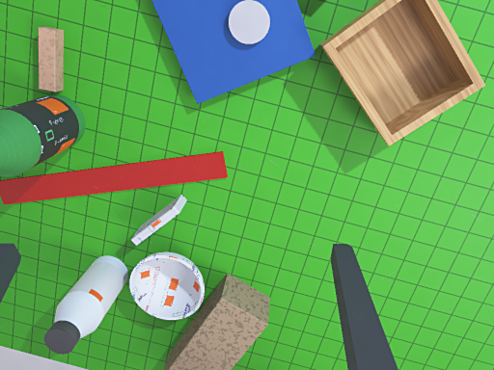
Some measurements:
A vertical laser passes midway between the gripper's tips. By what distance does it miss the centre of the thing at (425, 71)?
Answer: approximately 132 mm
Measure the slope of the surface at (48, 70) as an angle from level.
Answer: approximately 0 degrees
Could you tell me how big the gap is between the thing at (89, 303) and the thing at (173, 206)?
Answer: approximately 55 mm
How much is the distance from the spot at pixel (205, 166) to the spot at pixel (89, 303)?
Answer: approximately 185 mm
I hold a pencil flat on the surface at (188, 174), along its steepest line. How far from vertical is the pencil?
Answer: approximately 90 degrees
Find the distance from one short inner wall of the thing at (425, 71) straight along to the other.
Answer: approximately 94 mm
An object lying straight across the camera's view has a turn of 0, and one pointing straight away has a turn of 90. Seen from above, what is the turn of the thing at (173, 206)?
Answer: approximately 39 degrees
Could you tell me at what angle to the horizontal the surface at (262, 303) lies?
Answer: approximately 90 degrees
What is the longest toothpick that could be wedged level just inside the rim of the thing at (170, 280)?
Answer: approximately 79 mm
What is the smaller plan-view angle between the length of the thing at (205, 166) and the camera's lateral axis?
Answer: approximately 9 degrees
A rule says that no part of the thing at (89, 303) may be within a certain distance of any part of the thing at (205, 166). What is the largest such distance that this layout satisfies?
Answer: approximately 81 mm
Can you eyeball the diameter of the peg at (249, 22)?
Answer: approximately 37 mm
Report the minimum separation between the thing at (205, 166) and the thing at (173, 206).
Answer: approximately 14 mm
